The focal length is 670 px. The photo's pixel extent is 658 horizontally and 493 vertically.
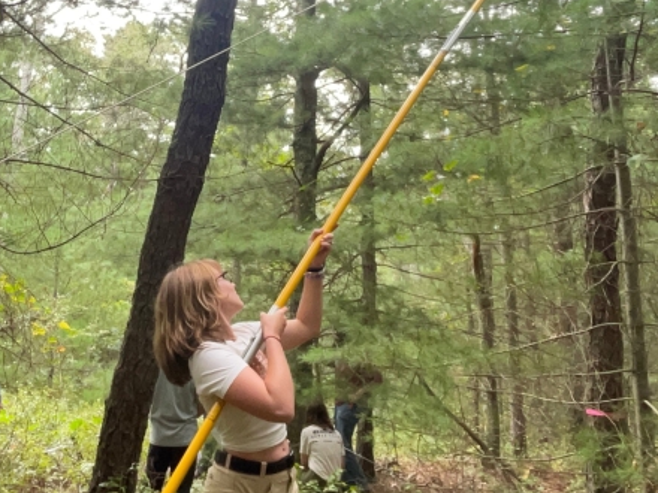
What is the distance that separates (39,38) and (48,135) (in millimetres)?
988

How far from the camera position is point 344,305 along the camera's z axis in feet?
24.3

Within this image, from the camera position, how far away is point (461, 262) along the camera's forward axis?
1260 cm

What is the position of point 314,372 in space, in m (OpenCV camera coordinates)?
(-0.24, 1.38, 7.43)

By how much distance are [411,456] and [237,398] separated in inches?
386

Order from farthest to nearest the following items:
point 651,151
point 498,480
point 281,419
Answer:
1. point 498,480
2. point 651,151
3. point 281,419

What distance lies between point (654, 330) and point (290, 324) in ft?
11.1

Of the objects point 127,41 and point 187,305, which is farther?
point 127,41

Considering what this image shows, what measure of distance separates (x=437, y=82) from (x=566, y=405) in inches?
145

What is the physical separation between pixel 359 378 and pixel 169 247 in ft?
10.3

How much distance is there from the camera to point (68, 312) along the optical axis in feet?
35.9

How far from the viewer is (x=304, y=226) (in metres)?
7.73

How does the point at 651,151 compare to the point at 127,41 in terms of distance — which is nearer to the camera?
the point at 651,151

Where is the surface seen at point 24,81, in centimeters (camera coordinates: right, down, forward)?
(-300, -163, 604)

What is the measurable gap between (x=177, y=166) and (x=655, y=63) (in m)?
3.40

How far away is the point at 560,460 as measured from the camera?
5.10m

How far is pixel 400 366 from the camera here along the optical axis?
625 centimetres

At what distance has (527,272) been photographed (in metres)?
6.10

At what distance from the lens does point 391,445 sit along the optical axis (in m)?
7.99

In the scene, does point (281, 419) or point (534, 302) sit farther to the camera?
point (534, 302)

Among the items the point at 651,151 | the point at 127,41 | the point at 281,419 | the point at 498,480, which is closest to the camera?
the point at 281,419

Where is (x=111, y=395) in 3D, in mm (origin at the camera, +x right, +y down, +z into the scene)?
(-1592, 1077, 4593)

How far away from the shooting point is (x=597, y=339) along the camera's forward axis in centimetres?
520
